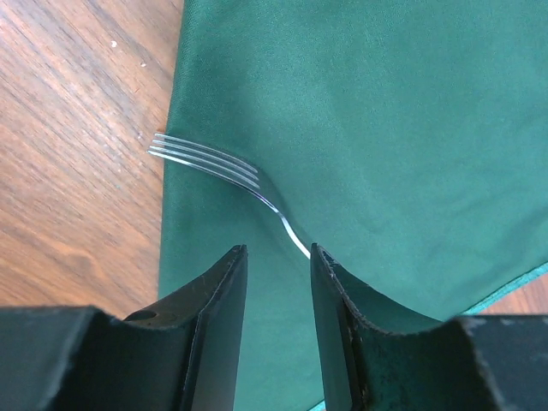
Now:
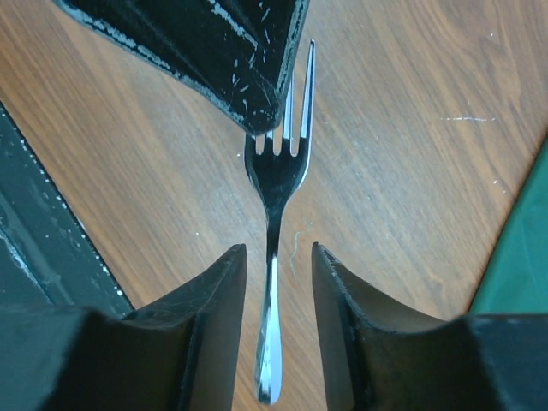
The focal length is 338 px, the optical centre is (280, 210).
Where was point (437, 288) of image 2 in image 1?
[83, 265]
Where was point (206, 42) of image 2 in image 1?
moved
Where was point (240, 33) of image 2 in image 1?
moved
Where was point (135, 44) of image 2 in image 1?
moved
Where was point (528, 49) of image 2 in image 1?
out of view
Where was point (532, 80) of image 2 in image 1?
out of view
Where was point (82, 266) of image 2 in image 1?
out of view
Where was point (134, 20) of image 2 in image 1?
moved
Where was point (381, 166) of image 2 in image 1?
out of view
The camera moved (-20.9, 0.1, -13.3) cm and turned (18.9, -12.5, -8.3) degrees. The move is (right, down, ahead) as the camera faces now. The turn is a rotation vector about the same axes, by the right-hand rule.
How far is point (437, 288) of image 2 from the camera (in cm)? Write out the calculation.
Same point in image 1: (83, 265)
Lens distortion: small
Corrected for the turn = (83, 265) rotated by (-18.9, 12.5, 8.3) degrees = (145, 353)
Parallax in x = 145 - 437 = -292 px
Pixels from centre = 145 - 280 = -135 px
Depth = (focal length * move right - pixels from centre * move ahead) / parallax = (338 * (-20.9) - (-135) * (-13.3)) / (-292) = (-7064.2 - 1795.5) / (-292) = -8859.7 / (-292) = 30.3 cm
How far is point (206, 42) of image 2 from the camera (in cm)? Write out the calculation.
Same point in image 1: it moved, so can't triangulate
Estimated depth: about 9.1 cm
